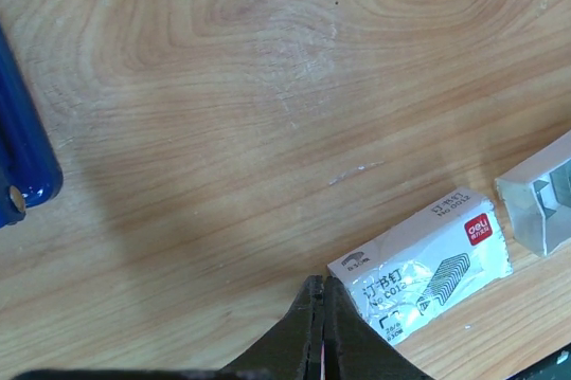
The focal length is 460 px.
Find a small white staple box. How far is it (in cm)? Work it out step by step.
Pixel: (413, 272)
Opposite edges: (402, 222), (452, 304)
Size in the image = √((452 - 402)² + (304 - 222)²) = 96 px
True size ≈ 3.2 cm
Depth = focal length × true size / size in the image = 460 × 3.2 / 96 = 15.3 cm
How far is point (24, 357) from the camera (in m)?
0.128
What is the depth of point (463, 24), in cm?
14.1
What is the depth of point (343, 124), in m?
0.138
